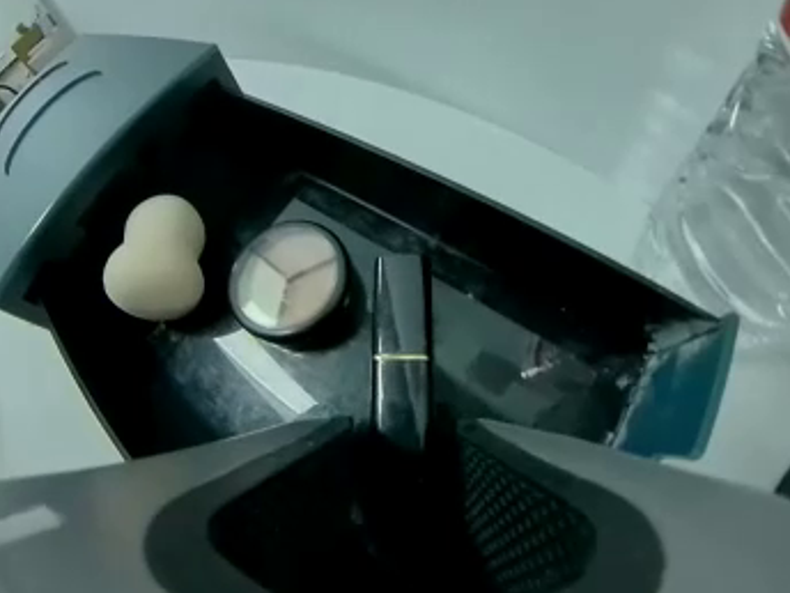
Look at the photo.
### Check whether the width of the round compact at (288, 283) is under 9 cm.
yes

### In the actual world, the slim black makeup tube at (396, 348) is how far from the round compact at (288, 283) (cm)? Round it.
roughly 5 cm

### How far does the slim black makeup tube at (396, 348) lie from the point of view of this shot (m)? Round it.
roughly 0.11 m

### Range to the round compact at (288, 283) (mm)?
roughly 129 mm

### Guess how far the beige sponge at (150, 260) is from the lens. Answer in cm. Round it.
roughly 12 cm

